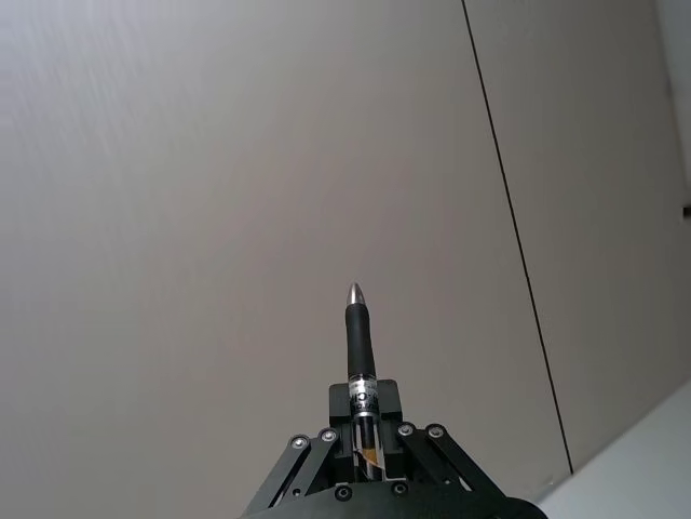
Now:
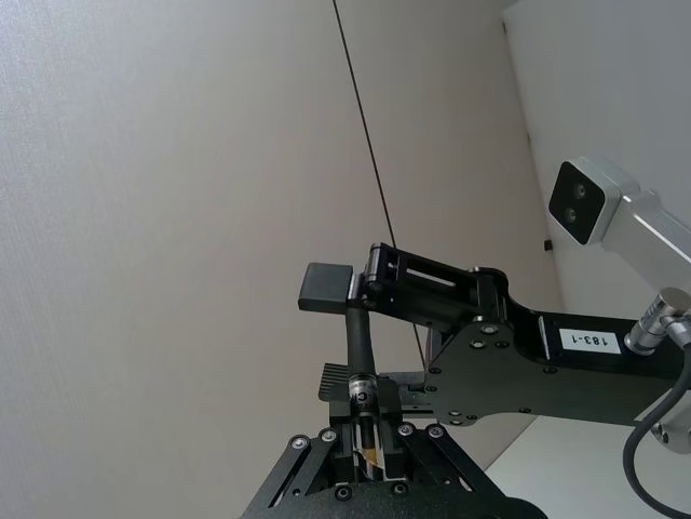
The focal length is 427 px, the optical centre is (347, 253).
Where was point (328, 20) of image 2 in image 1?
out of view
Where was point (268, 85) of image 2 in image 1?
[387, 51]
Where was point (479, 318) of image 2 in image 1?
moved
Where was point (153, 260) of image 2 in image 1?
[287, 226]
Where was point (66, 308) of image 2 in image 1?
[219, 269]
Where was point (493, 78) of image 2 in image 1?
[631, 20]
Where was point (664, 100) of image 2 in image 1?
out of view
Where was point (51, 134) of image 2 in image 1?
[202, 113]
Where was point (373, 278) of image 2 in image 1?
moved
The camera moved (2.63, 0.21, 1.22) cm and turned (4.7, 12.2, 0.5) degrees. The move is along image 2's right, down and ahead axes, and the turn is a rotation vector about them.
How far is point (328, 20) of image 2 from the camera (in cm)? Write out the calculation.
Same point in image 1: out of view, so can't triangulate
Depth ~ 50.3 cm
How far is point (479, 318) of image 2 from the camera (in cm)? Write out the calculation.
Same point in image 1: it moved, so can't triangulate
Depth ~ 14.3 cm
